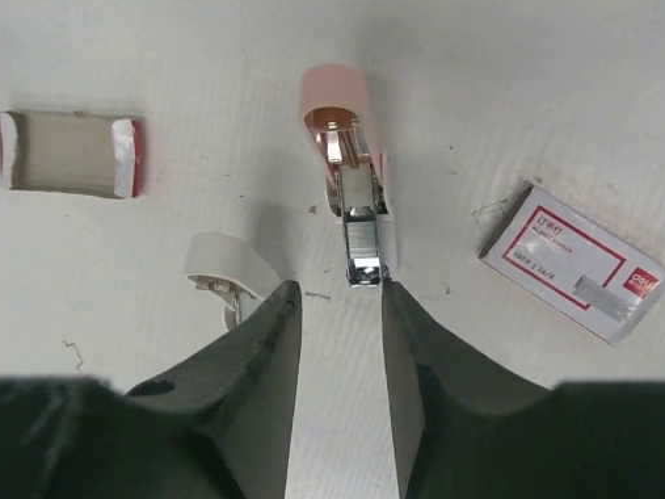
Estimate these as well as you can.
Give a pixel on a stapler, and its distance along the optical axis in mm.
(356, 195), 214mm
